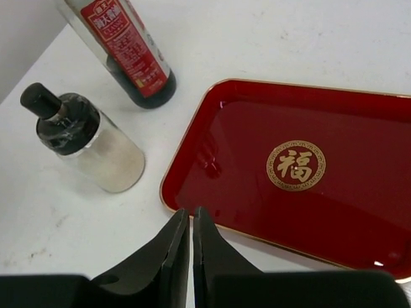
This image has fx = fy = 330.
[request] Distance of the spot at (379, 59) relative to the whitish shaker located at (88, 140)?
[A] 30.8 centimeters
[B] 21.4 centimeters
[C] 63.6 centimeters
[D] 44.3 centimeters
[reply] [A] 30.8 centimeters
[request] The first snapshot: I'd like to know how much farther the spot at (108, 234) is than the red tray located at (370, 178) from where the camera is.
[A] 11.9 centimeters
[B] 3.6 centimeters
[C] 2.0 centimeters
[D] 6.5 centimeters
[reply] [D] 6.5 centimeters
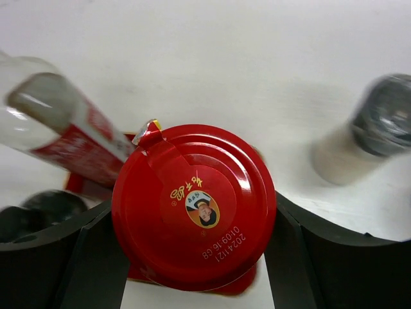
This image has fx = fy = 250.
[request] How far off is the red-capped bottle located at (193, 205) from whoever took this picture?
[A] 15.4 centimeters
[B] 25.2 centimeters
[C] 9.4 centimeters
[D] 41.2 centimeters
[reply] [C] 9.4 centimeters
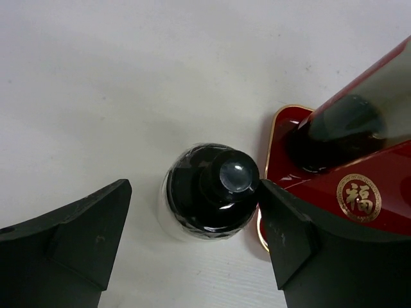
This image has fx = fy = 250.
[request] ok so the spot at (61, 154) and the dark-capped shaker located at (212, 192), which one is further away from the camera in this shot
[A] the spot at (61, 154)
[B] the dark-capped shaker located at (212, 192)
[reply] [A] the spot at (61, 154)
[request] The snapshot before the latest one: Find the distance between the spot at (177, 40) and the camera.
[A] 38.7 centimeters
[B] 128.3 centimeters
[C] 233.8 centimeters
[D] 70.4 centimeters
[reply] [A] 38.7 centimeters
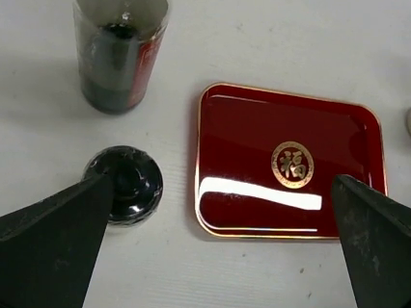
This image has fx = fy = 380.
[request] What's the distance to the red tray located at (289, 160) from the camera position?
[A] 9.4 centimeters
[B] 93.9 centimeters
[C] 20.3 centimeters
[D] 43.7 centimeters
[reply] [D] 43.7 centimeters
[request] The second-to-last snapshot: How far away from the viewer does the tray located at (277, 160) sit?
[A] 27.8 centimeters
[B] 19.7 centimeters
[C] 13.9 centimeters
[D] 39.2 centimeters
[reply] [A] 27.8 centimeters
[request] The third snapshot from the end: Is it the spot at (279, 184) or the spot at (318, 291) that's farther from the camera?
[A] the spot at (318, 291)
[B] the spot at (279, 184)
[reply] [B] the spot at (279, 184)
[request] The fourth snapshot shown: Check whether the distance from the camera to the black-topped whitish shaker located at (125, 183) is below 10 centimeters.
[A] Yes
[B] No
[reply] [B] No
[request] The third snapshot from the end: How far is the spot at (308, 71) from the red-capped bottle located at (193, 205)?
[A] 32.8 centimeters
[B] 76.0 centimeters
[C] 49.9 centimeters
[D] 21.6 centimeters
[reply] [A] 32.8 centimeters
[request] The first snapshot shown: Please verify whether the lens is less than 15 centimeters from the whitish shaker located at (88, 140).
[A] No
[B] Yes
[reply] [A] No
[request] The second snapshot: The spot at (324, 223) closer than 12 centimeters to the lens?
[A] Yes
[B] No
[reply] [A] Yes
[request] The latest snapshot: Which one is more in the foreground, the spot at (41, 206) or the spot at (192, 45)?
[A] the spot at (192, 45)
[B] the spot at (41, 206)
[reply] [B] the spot at (41, 206)
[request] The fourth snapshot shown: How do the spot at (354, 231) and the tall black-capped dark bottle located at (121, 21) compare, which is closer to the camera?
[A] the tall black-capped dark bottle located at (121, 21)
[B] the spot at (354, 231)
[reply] [B] the spot at (354, 231)
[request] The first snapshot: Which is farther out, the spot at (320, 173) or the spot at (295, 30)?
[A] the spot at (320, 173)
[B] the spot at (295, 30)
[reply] [B] the spot at (295, 30)
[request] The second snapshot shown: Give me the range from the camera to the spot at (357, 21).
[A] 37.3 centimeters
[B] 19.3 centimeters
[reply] [A] 37.3 centimeters
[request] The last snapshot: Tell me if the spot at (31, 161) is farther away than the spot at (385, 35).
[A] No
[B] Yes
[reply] [A] No
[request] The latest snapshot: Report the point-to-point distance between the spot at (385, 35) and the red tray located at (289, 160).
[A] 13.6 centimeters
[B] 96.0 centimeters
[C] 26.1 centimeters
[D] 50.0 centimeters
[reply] [C] 26.1 centimeters
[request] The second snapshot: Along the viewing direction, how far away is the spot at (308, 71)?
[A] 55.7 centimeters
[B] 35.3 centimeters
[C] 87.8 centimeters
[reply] [B] 35.3 centimeters
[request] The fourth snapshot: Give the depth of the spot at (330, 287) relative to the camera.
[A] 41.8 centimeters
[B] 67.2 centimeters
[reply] [A] 41.8 centimeters
